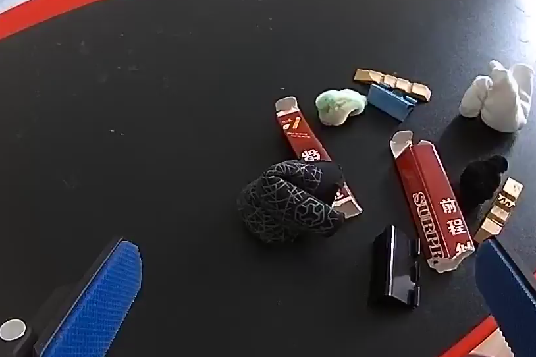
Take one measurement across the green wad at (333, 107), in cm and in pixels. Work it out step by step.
Physical size ≈ 3.4 cm
Edge pixels: (316, 108), (365, 106)
Size in pixels = √((365 - 316)² + (108 - 106)²) = 49 px
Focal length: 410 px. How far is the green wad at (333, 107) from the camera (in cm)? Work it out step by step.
Distance from the camera = focal length · physical size / size in pixels = 410 · 3.4 / 49 = 28.4 cm
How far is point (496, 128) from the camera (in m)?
0.27
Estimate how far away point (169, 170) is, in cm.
24.5
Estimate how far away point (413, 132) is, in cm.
27.5
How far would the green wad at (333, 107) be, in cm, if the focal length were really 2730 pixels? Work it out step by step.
Distance from the camera = focal length · physical size / size in pixels = 2730 · 3.4 / 49 = 189.4 cm
